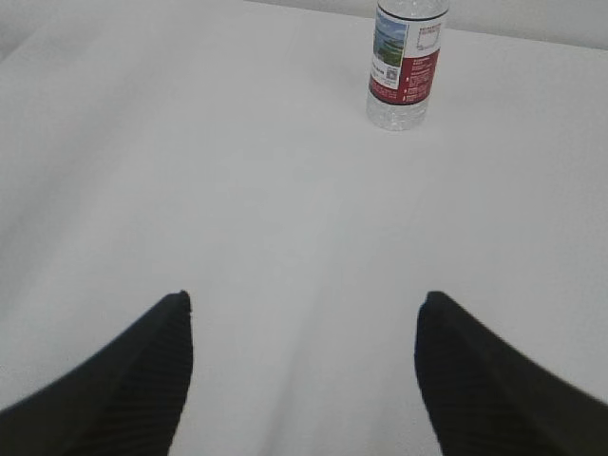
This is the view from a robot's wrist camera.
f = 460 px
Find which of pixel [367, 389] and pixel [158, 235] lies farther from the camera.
pixel [158, 235]
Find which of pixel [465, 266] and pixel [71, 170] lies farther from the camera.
pixel [71, 170]
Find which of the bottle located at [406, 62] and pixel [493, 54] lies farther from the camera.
pixel [493, 54]
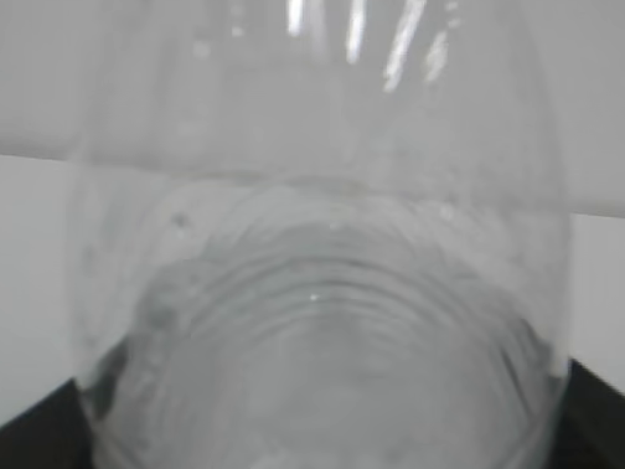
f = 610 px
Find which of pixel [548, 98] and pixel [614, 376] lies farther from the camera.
pixel [548, 98]
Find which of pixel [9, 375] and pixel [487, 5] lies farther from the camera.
pixel [487, 5]
